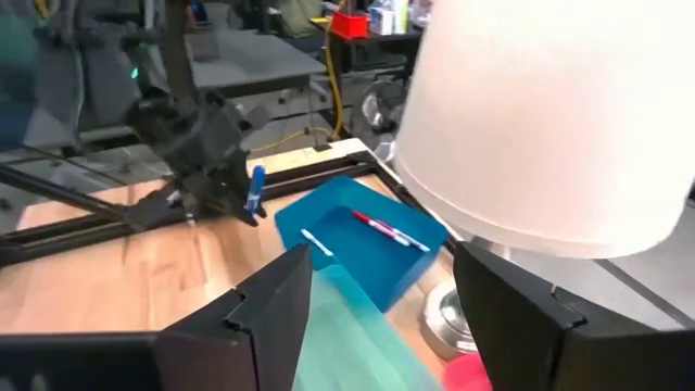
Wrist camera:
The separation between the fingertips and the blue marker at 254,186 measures 32 centimeters.
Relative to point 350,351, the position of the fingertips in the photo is higher.
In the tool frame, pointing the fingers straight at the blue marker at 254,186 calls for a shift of 12 centimeters left and 8 centimeters down.
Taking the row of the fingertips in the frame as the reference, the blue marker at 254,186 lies above it.
